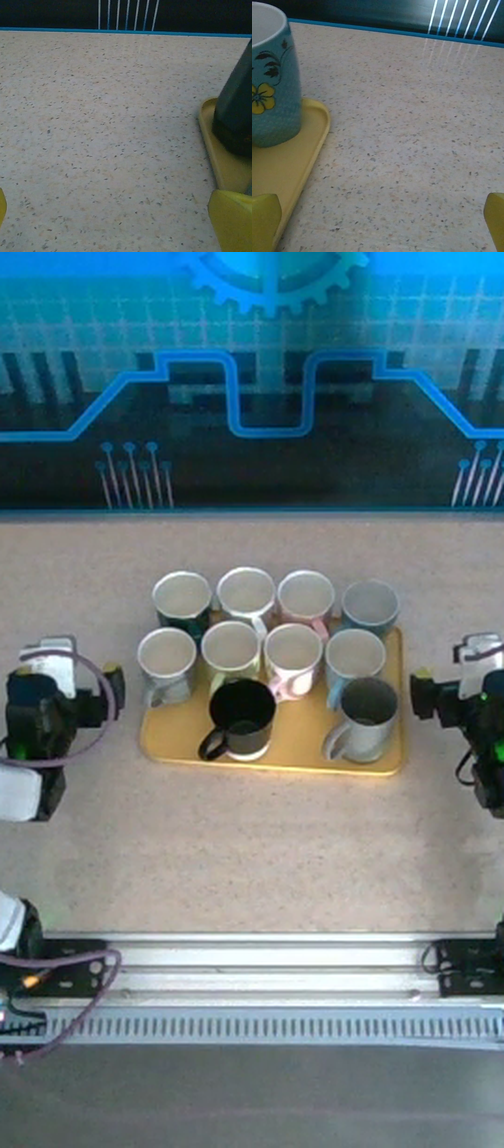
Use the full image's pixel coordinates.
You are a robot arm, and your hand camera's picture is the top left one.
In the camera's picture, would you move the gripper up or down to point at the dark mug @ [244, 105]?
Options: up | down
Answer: up
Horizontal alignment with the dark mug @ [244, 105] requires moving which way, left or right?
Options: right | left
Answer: right
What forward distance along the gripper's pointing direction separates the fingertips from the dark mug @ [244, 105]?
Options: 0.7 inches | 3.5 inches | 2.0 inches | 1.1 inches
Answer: 3.5 inches
